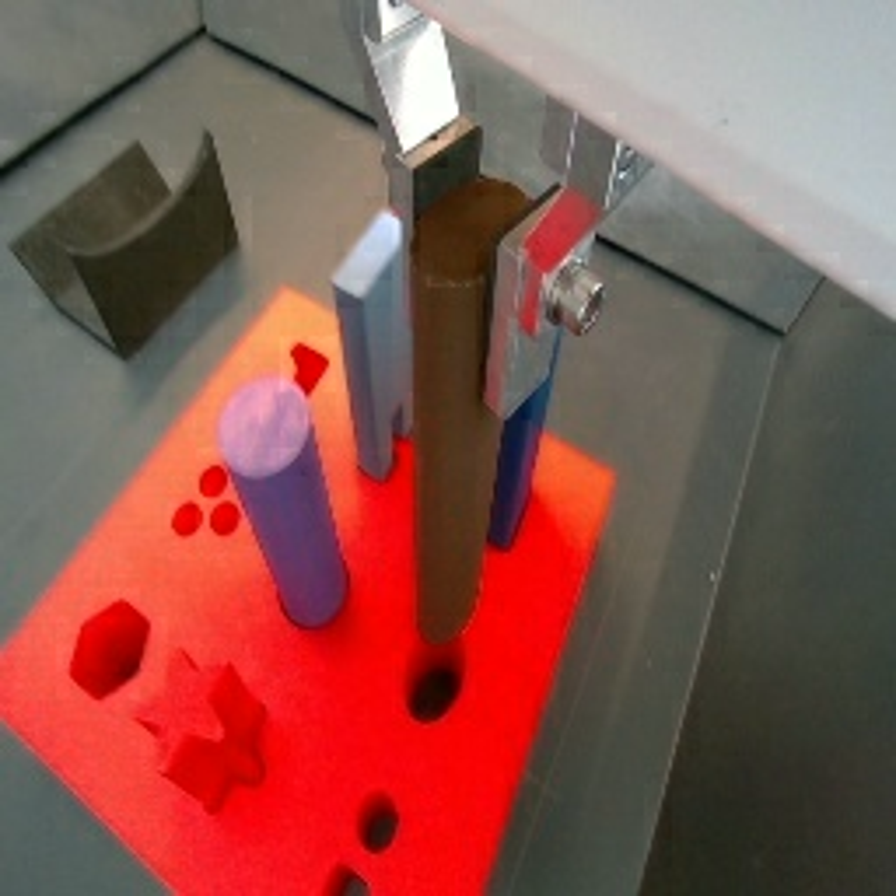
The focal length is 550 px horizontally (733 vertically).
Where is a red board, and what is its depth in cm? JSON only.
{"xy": [348, 761], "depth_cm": 23.6}
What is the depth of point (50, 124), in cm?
50.8
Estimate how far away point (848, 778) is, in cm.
19.1
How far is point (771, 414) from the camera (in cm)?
37.0
